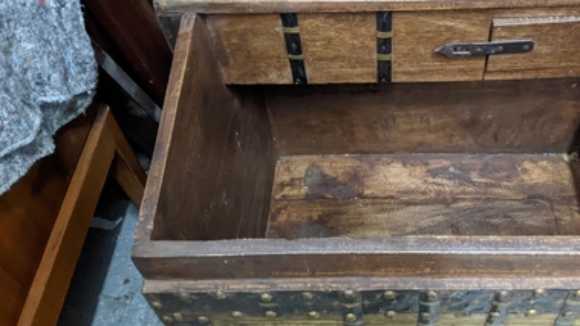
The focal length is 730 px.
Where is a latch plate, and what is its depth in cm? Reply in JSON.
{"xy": [487, 48], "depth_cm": 94.0}
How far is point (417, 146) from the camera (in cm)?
120.5
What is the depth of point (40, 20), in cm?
85.7
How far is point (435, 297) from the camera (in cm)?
75.4
